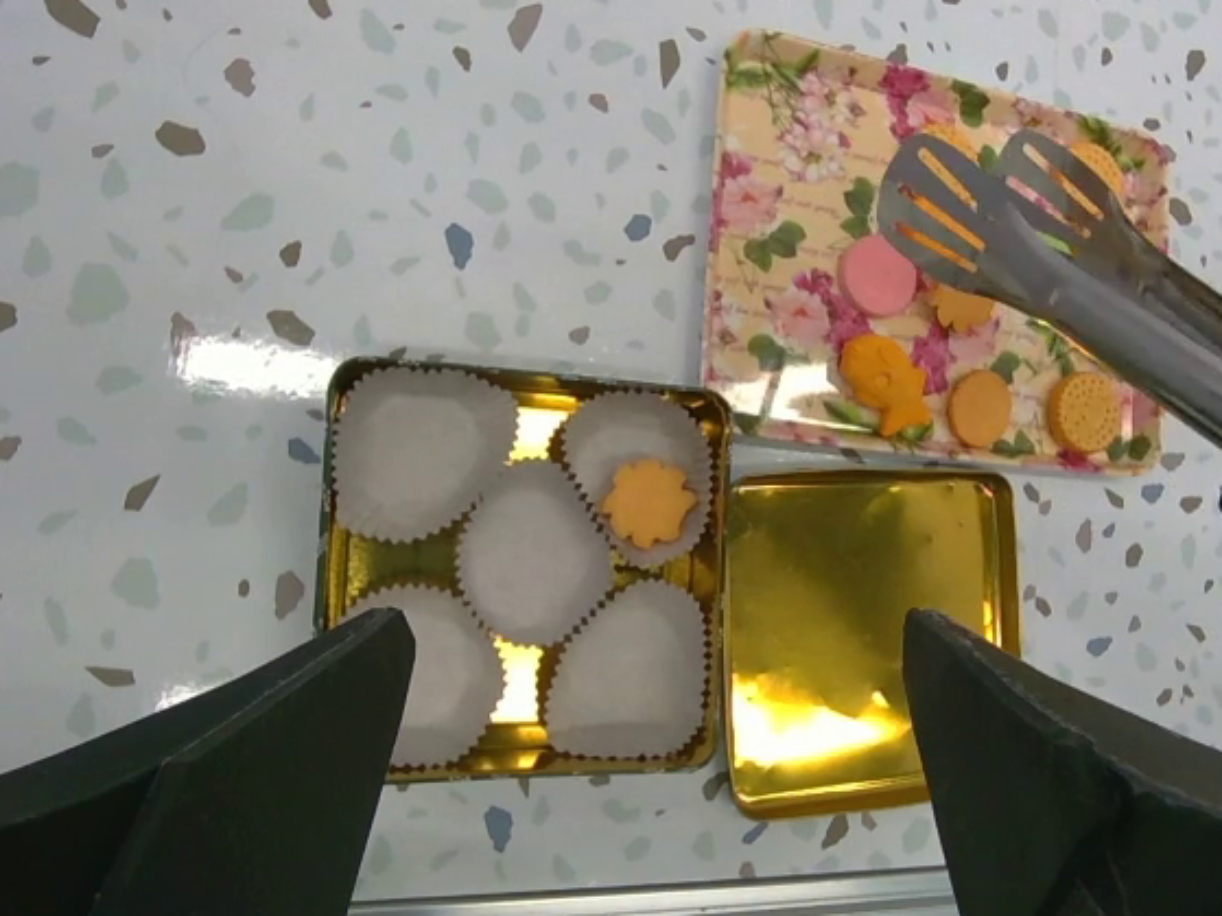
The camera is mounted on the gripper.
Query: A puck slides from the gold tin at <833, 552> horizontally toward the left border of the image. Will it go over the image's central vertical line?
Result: Yes.
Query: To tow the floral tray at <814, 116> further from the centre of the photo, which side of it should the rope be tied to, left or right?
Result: Right.
